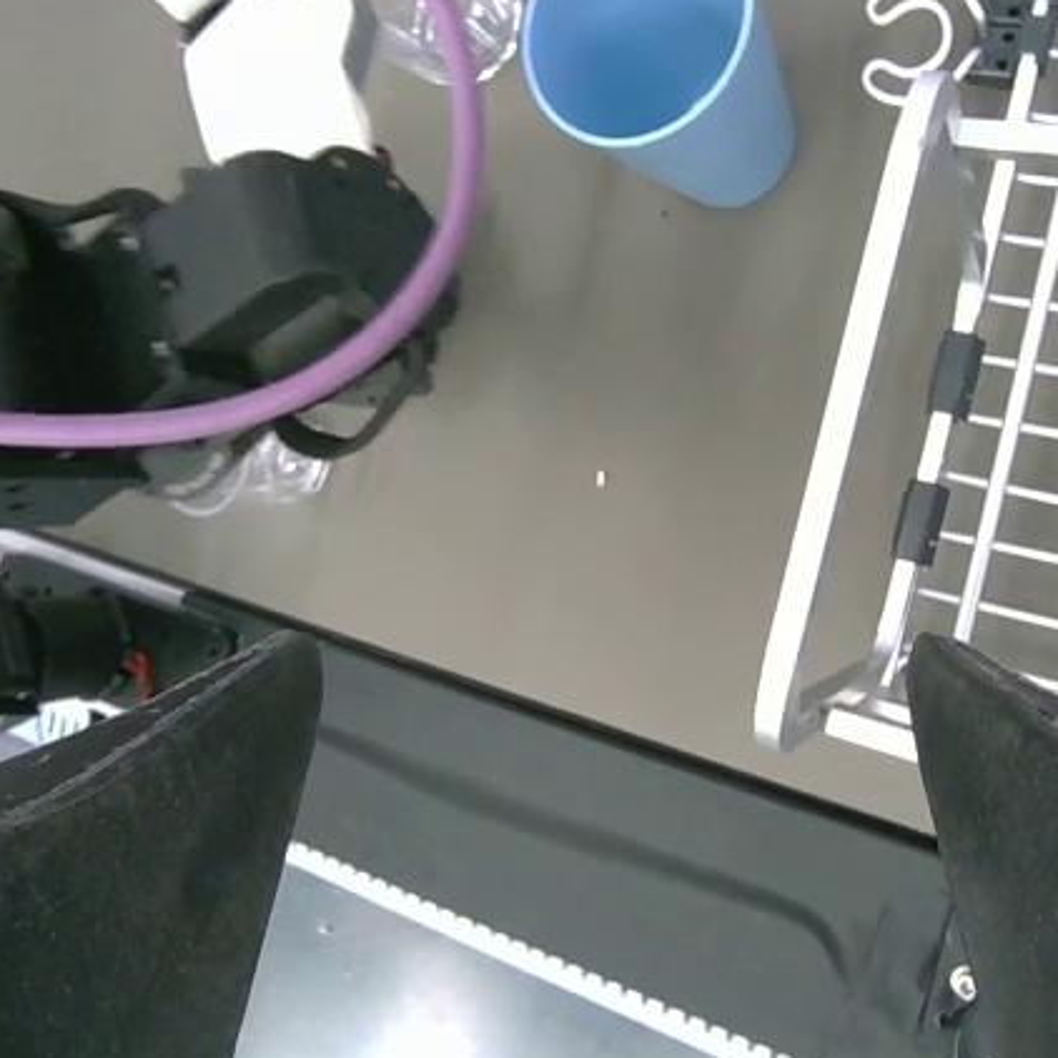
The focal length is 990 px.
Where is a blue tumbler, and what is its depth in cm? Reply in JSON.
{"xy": [650, 53], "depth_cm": 41.5}
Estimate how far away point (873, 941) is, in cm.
43.8
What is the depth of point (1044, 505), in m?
0.412
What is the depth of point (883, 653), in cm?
36.0
